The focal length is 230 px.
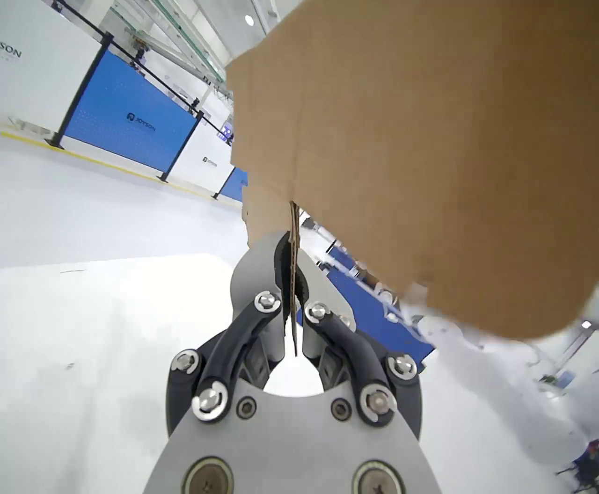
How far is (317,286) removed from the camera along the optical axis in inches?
4.02

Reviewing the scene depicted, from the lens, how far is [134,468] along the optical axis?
0.554 ft

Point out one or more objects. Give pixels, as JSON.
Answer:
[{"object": "cardboard sheet", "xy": [412, 154]}]

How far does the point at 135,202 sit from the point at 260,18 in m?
4.364

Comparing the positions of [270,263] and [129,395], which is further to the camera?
[129,395]

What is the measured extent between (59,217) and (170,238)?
82.6cm

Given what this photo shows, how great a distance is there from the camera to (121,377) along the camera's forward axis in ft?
0.738

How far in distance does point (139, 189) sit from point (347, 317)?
10.231ft

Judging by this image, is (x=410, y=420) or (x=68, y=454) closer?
(x=410, y=420)

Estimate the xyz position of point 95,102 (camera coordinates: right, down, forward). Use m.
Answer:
(-1.961, -1.511, 2.070)

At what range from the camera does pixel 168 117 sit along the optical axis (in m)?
2.819

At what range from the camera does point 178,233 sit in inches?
89.82

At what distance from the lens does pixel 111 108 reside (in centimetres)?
222.6

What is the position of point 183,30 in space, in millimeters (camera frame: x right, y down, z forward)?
(-2270, -4675, 4345)

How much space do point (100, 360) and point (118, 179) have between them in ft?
9.534

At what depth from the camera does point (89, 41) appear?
1722 millimetres

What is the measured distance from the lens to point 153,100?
253.9cm

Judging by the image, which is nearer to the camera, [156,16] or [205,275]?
[205,275]
